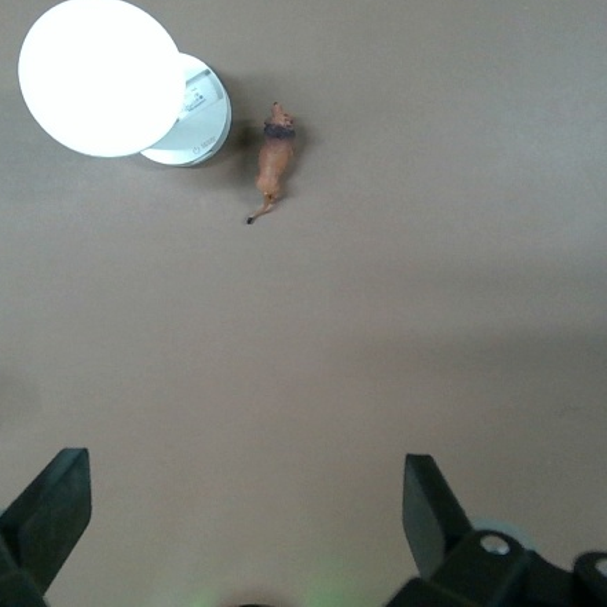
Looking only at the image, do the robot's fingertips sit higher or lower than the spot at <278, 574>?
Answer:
higher
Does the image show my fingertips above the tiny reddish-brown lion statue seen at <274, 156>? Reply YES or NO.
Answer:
NO
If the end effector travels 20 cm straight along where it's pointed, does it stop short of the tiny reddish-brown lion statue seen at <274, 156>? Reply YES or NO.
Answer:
YES
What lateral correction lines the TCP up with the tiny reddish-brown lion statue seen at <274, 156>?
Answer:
0.3 cm to the right
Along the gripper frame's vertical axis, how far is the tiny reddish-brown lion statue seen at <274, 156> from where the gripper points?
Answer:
15.8 cm up
